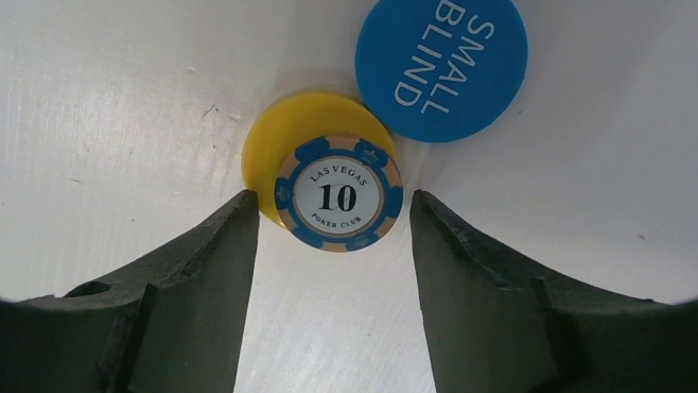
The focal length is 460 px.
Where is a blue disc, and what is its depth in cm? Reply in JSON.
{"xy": [440, 54], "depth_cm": 13.2}
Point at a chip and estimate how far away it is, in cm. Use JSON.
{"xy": [337, 187], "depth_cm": 13.9}
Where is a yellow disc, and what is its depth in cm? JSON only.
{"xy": [312, 114], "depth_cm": 13.9}
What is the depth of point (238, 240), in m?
0.115
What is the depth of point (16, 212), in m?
0.163
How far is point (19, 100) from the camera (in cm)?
14.7
